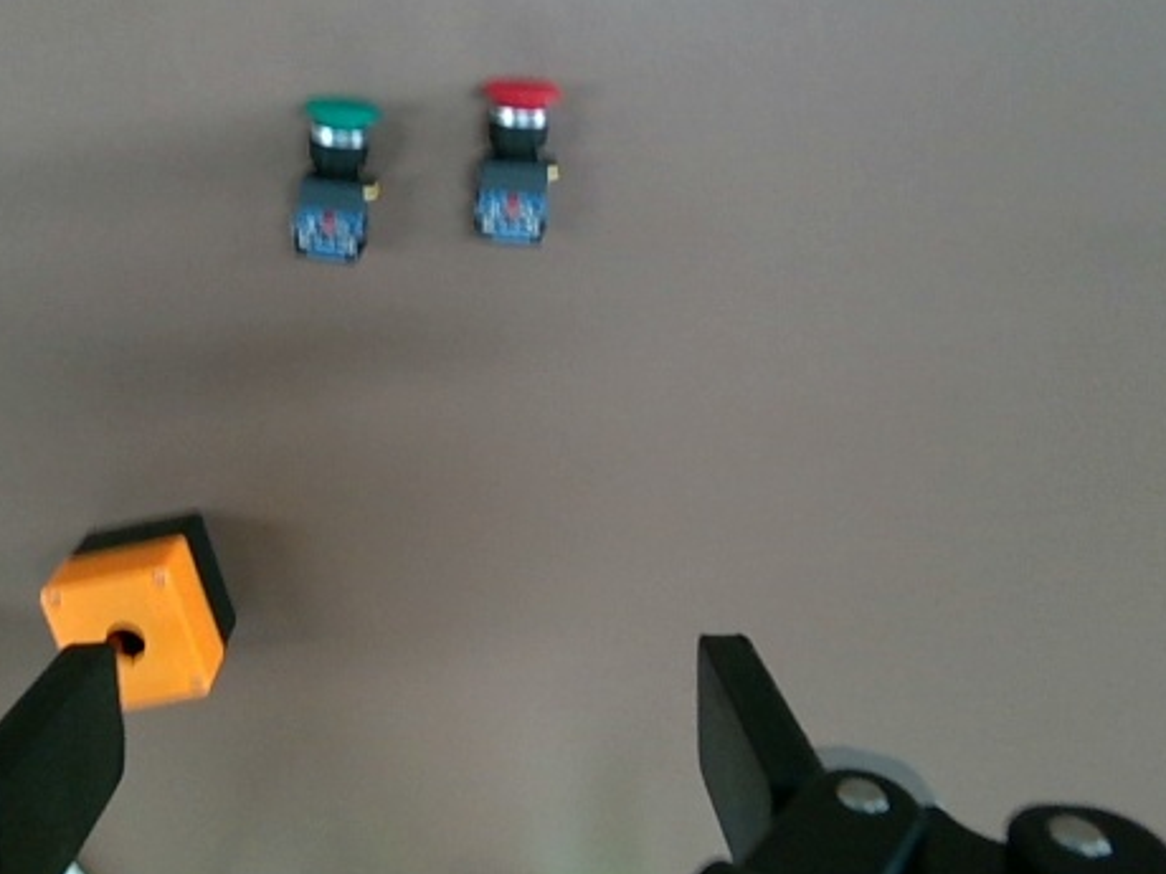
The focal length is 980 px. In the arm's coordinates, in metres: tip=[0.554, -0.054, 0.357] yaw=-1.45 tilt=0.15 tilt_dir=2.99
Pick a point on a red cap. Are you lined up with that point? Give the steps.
Red cap: pixel (510, 92)
Going straight down, the gripper lands at: (475, 229)
Gap right in the image ≈ 0.019 m
Gap up in the image ≈ 0.072 m
Image right, in the arm's axes = (cos(yaw), sin(yaw)) = (cos(-1.45), sin(-1.45)) = (0.121, -0.993)
Image up, in the arm's axes = (-sin(yaw), cos(yaw)) = (0.993, 0.121)
Move = gap right × image right + gap up × image up = 0.019 × (0.121, -0.993) + 0.072 × (0.993, 0.121) = (0.074, -0.010) m
New position = tip + move = (0.554, -0.054) + (0.074, -0.010) = (0.628, -0.064) m
Length of the move = √(0.074² + (-0.010)²) = 0.075 m
Lined up (within 0.02 m)? 0.075 ≥ 0.02, so no
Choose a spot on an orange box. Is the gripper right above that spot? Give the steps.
Orange box: pixel (133, 596)
Going straight down, the gripper lands at: (475, 229)
Gap right in the image ≈ -0.178 m
Gap up in the image ≈ -0.183 m
Image right, in the arm's axes = (cos(yaw), sin(yaw)) = (cos(-1.45), sin(-1.45)) = (0.121, -0.993)
Image up, in the arm's axes = (-sin(yaw), cos(yaw)) = (0.993, 0.121)
Move = gap right × image right + gap up × image up = -0.178 × (0.121, -0.993) + (-0.183) × (0.993, 0.121) = (-0.203, 0.155) m
New position = tip + move = (0.554, -0.054) + (-0.203, 0.155) = (0.351, 0.101) m
Length of the move = √((-0.203)² + 0.155²) = 0.255 m
Lined up (within 0.02 m)? 0.255 ≥ 0.02, so no
